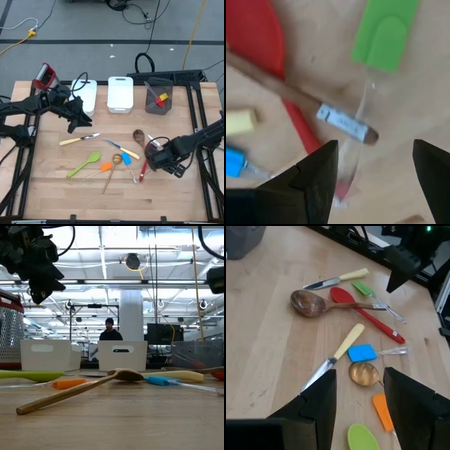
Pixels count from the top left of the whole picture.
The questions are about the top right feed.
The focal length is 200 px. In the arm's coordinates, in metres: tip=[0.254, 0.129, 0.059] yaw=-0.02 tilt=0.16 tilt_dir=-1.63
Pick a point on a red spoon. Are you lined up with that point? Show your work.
Red spoon: pixel (255, 37)
Where the gripper would land: (368, 96)
Error right in the picture: about -0.078 m
Error up in the picture: about 0.047 m
Picture right, in the arm's axes = (cos(yaw), sin(yaw)) = (cos(-0.02), sin(-0.02)) = (1.000, -0.020)
Picture up, in the arm's axes = (-sin(yaw), cos(yaw)) = (0.020, 1.000)
Move = error right * picture right + error up * picture up = -0.078 * (1.000, -0.020) + 0.047 * (0.020, 1.000) = (-0.077, 0.049) m
Target = tip + move = (0.254, 0.129) + (-0.077, 0.049) = (0.177, 0.178) m
Distance to move = sqrt((-0.077)^2 + 0.049^2) = 0.091 m
Lined up (within 0.02 m)? 0.091 >= 0.02, so no
